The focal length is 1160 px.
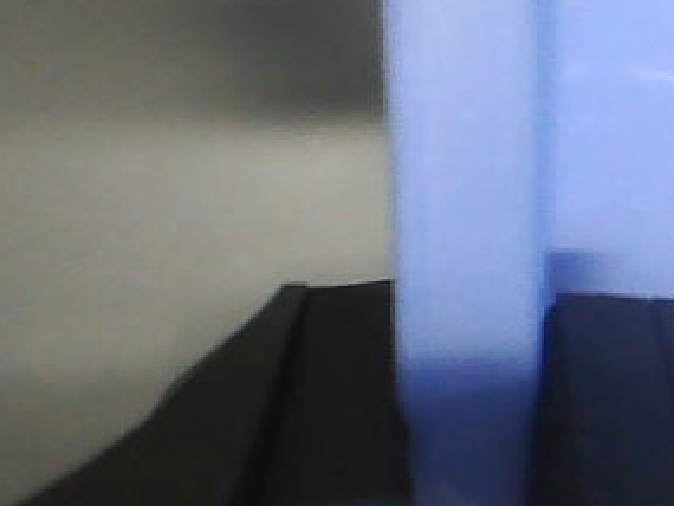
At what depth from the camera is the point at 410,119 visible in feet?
0.294

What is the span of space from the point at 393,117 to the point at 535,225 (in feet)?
0.048

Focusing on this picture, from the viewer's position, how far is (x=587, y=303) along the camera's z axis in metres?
0.107

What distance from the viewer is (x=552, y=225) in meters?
0.144

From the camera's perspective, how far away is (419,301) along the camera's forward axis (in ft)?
0.315

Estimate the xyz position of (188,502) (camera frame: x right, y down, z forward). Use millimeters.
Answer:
(-9, 16, 79)

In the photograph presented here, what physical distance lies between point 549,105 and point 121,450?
73 mm

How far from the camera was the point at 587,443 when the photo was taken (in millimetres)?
86

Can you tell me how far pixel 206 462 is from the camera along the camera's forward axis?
0.083m

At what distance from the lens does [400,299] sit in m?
0.097

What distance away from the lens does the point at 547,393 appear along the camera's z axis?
0.097 m

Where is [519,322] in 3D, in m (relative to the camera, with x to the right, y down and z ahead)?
(0.015, 0.006, 0.097)

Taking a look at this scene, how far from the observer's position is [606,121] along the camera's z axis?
0.140 metres

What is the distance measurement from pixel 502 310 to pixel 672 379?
0.050 feet

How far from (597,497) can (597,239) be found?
6.8cm

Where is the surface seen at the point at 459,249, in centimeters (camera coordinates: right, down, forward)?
(1.0, 0.0, 9.4)
